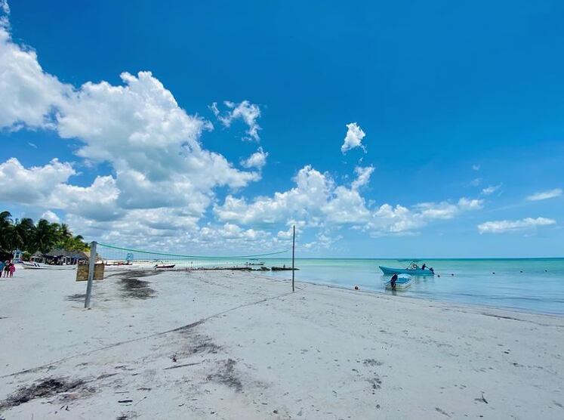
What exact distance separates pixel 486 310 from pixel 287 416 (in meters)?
15.0

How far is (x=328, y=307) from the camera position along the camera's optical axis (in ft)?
39.2

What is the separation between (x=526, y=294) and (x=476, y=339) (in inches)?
859

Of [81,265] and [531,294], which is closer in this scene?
[81,265]

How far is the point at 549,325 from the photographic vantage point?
10.3 m

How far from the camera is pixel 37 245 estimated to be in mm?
58281

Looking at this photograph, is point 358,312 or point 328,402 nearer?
point 328,402

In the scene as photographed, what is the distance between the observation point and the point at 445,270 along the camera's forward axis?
6912 cm

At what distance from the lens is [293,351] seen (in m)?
5.89

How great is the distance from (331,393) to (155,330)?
504 cm

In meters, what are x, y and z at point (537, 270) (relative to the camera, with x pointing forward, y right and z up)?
(61.56, 55.70, -13.23)

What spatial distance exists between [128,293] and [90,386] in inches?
460

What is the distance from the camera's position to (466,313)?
11977mm

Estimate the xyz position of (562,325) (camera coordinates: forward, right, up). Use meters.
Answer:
(10.48, 10.38, -4.27)

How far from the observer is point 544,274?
4875 centimetres

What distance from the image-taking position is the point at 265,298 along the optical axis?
14414 mm

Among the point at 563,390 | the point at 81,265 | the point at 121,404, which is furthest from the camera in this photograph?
the point at 81,265

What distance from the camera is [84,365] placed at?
4.84 metres

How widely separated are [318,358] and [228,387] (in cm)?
208

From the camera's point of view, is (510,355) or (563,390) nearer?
(563,390)

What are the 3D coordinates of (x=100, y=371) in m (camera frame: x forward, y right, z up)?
(4.61, -2.95, -2.63)

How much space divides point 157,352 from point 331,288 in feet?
61.4

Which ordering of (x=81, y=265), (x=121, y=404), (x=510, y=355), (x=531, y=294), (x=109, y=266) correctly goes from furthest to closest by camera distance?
(x=109, y=266)
(x=531, y=294)
(x=81, y=265)
(x=510, y=355)
(x=121, y=404)
